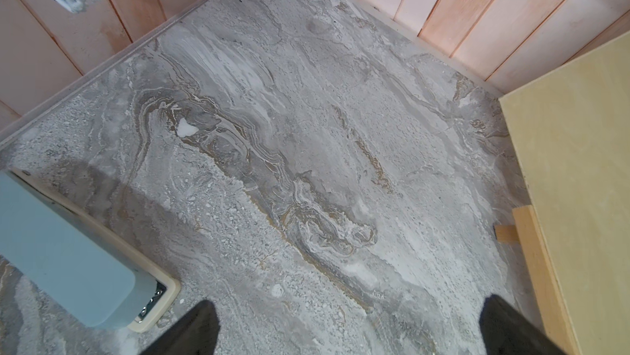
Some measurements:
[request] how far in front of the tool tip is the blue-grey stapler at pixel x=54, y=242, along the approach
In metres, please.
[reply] 0.068 m.
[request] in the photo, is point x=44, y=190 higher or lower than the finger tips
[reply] Higher.
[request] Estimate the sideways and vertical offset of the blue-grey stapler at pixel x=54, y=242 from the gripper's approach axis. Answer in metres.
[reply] Left by 0.189 m; down by 0.037 m.
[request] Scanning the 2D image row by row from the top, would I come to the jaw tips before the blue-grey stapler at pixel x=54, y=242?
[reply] No.
